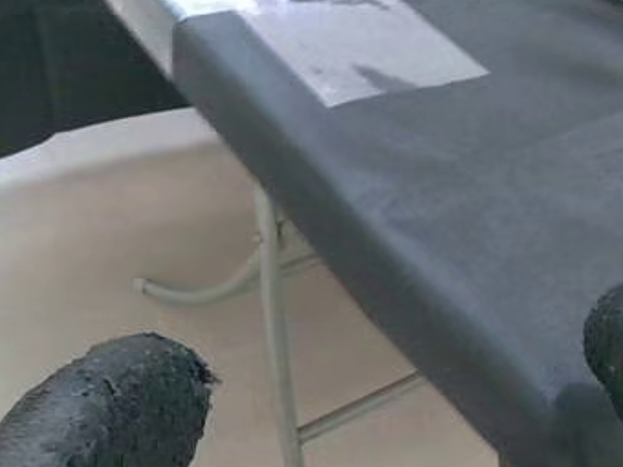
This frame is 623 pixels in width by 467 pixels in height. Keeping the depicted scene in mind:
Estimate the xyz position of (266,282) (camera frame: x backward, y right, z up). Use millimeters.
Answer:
(-707, -43, -48)

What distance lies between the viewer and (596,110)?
239 mm

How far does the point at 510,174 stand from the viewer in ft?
0.68

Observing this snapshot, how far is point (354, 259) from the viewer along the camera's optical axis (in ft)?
0.65

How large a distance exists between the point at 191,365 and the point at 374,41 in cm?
17.7

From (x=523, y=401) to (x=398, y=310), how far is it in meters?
0.04

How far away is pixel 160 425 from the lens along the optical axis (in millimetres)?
89

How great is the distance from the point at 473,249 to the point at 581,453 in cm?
5.8

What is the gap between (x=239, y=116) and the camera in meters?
0.24

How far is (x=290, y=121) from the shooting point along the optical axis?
221mm

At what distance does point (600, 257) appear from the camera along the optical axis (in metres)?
0.18

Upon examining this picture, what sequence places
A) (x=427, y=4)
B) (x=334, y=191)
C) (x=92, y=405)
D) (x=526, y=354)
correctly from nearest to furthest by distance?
(x=92, y=405), (x=526, y=354), (x=334, y=191), (x=427, y=4)

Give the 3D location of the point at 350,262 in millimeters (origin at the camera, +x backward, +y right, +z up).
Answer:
(-201, 11, -8)

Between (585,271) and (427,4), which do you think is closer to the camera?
(585,271)

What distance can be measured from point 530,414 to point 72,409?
0.344 ft

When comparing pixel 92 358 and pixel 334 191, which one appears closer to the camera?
pixel 92 358

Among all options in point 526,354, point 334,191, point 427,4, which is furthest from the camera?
point 427,4

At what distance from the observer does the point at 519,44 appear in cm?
26.8

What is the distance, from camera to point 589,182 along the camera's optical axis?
0.21m

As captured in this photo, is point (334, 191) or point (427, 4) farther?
point (427, 4)

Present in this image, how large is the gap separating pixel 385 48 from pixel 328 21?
23 mm

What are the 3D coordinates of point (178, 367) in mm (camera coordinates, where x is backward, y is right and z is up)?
(-97, -17, -17)

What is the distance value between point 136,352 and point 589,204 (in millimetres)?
149
